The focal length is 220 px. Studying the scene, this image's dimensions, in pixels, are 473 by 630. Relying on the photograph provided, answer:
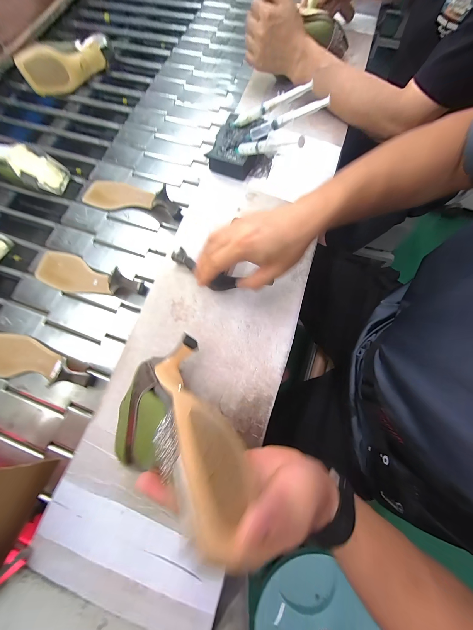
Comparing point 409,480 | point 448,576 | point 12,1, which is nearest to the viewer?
point 448,576

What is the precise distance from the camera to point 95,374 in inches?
15.50

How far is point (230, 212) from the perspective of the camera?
1.403 ft

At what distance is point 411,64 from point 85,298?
37.91 inches

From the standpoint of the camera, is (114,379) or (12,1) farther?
(12,1)

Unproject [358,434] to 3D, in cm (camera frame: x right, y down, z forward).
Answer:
(21.7, 21.3, 39.2)

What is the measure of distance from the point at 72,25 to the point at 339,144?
103.9 centimetres

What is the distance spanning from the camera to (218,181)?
45.2cm

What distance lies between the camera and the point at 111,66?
650 millimetres

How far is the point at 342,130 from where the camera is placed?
470 millimetres

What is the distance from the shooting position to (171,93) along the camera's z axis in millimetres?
612

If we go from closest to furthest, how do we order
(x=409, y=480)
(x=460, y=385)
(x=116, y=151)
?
(x=460, y=385) → (x=409, y=480) → (x=116, y=151)

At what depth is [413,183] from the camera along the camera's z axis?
278 mm

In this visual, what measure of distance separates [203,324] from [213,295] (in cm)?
5.3

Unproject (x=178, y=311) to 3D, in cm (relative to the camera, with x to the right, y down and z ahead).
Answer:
(-9.6, -0.6, 36.5)

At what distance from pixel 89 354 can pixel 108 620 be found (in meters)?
0.34

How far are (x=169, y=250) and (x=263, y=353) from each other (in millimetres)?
291

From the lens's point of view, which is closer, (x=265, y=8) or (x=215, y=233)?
(x=215, y=233)

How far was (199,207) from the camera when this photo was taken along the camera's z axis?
47.0 centimetres

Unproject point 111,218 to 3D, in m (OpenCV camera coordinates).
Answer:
(-0.279, -0.217, 0.492)

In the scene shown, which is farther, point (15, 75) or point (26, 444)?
point (15, 75)

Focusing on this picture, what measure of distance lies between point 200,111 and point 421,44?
527 millimetres

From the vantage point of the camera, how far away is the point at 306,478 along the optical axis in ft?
0.65
